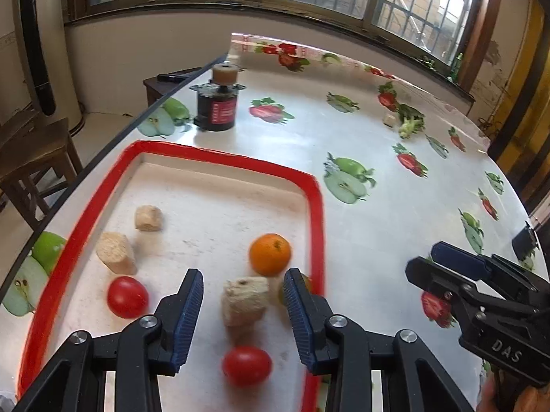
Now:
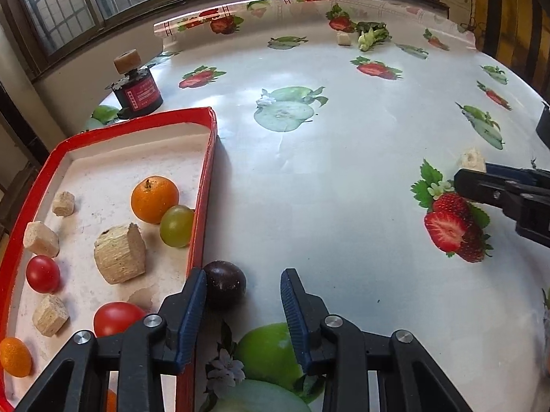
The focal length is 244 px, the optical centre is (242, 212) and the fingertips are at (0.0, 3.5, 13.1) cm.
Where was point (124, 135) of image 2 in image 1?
[222, 165]
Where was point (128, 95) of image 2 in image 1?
[214, 107]
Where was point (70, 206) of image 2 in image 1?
[160, 225]
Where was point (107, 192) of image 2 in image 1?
[203, 222]
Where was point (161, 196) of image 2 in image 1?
[286, 258]
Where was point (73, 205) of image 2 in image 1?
[161, 224]
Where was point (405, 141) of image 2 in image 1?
[421, 236]
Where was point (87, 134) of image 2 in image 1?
[175, 146]
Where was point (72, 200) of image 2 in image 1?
[161, 219]
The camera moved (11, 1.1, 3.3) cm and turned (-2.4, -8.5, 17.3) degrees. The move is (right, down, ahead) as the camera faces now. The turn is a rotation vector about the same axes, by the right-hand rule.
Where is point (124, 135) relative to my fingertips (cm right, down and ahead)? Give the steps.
Match in image 1: (222, 165)
Lens distortion: too large to triangulate
Depth ≈ 23.0 cm
Right of the camera ≈ -12.6 cm
Down from the camera ≈ -8.2 cm
From the fingertips = (right, down, depth) − fingertips = (-12.6, -8.2, 23.0) − (0.0, 3.5, 13.1) = (-12.6, -11.7, 9.9) cm
Between the fingers? no
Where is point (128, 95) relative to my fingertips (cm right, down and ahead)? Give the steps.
Match in image 1: (214, 107)
Lens distortion: too large to triangulate
Depth ≈ 26.2 cm
Right of the camera ≈ -14.6 cm
Down from the camera ≈ -15.1 cm
From the fingertips = (right, down, depth) − fingertips = (-14.6, -15.1, 26.2) − (0.0, 3.5, 13.1) = (-14.6, -18.6, 13.1) cm
Between the fingers? no
